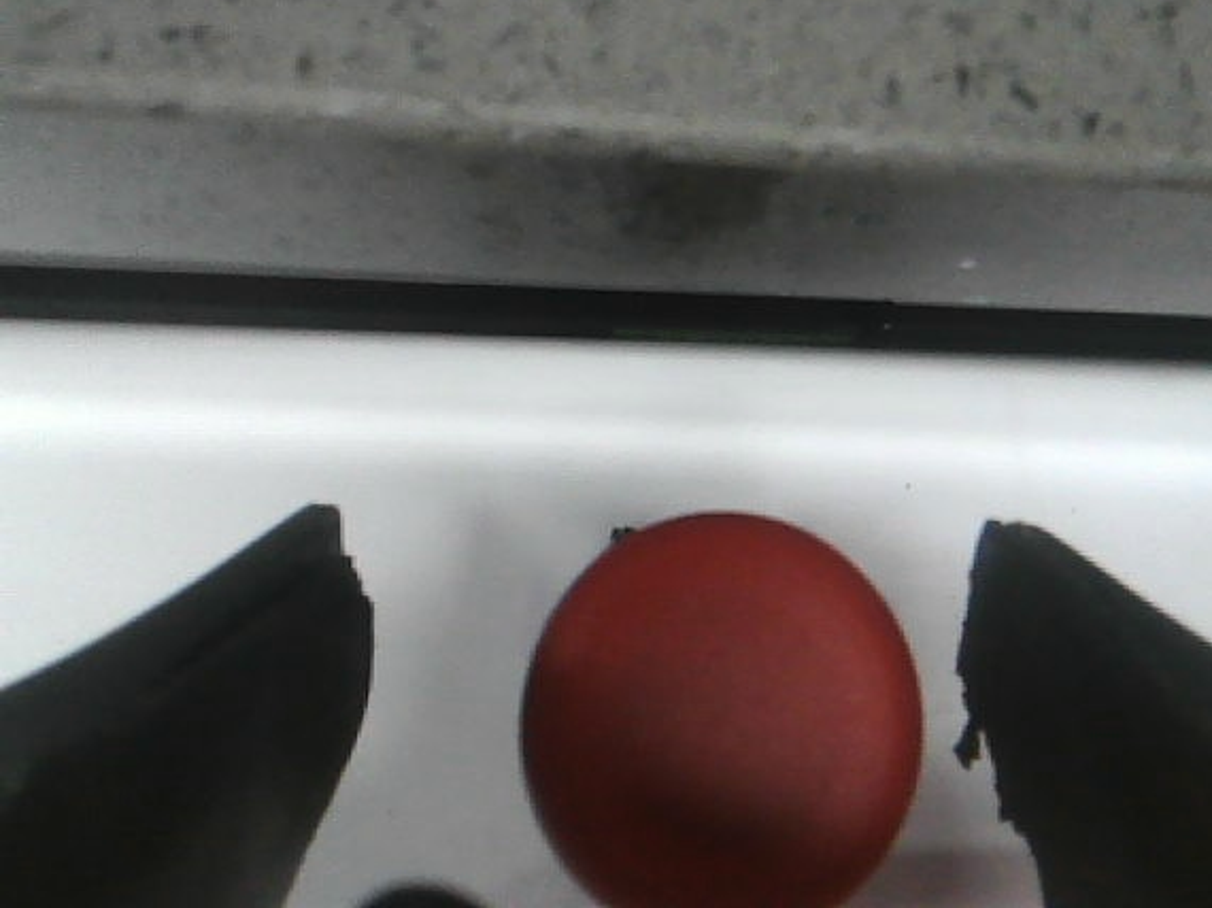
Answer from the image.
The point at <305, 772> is 77 millimeters above the table.
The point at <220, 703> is 91 millimeters above the table.
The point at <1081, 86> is 96 millimeters above the table.
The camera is 179 millimeters above the table.
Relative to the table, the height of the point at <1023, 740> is 81 millimeters.
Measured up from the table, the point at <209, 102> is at 95 millimeters.
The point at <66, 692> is 99 millimeters above the table.
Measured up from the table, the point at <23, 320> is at 0 millimeters.
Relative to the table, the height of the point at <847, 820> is 77 millimeters.
